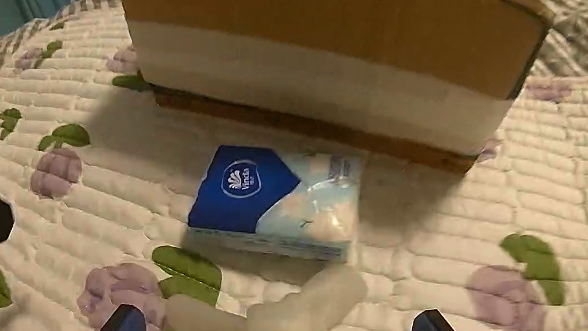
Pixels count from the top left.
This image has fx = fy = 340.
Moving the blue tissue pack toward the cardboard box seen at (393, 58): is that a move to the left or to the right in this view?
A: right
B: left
A
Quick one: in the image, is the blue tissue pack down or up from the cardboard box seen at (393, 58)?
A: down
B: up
A
